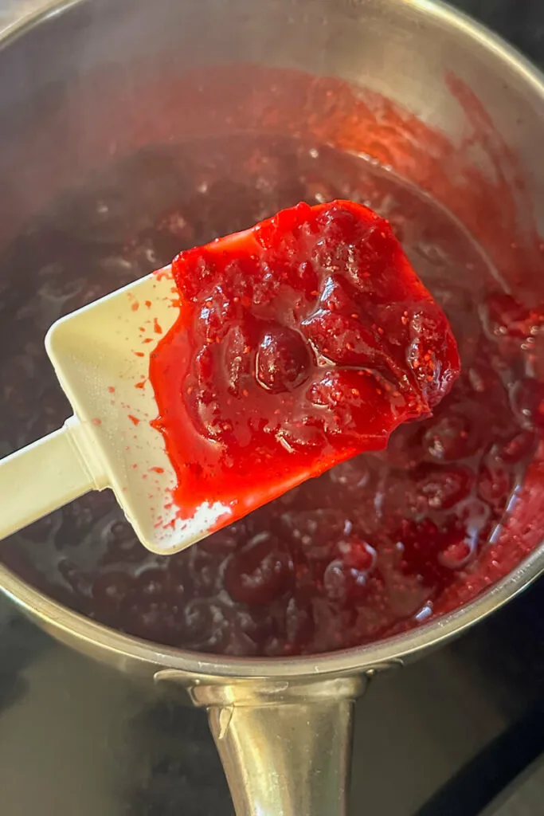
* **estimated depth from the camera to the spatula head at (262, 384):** 24.7 cm
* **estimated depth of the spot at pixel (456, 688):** 28.6 cm
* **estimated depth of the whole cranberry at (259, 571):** 28.2 cm
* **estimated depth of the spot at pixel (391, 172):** 34.0 cm
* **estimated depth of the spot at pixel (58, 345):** 25.3 cm
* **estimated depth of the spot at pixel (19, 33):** 28.5 cm
